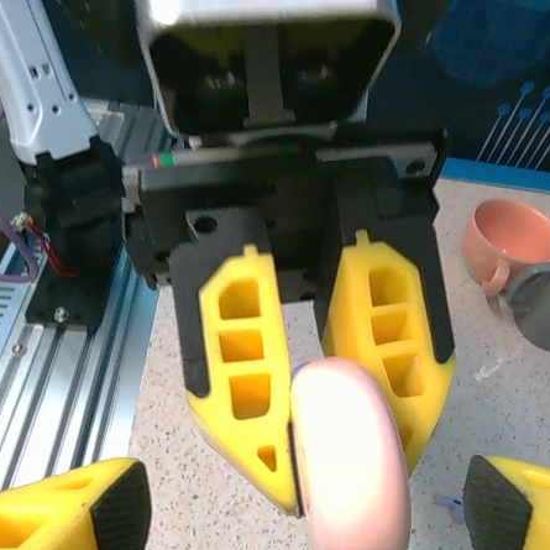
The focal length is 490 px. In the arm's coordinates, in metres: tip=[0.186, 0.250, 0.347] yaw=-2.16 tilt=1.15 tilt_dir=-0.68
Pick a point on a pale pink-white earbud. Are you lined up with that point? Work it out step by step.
Pale pink-white earbud: at (349, 448)
Spot straight below the gripper: (301, 490)
Offset right in the picture ≈ 0.009 m
Offset up in the picture ≈ 0.007 m
Picture right, in the arm's axes = (cos(yaw), sin(yaw)) = (cos(-2.16), sin(-2.16)) = (-0.556, -0.831)
Picture up, in the arm's axes = (-sin(yaw), cos(yaw)) = (0.831, -0.556)
Move = offset right × picture right + offset up × picture up = 0.009 × (-0.556, -0.831) + 0.007 × (0.831, -0.556) = (0.001, -0.011) m
New position = tip + move = (0.186, 0.250) + (0.001, -0.011) = (0.187, 0.239) m
Length of the move = √(0.001² + (-0.011)²) = 0.011 m
Lined up (within 0.02 m)? 0.011 < 0.02, so yes
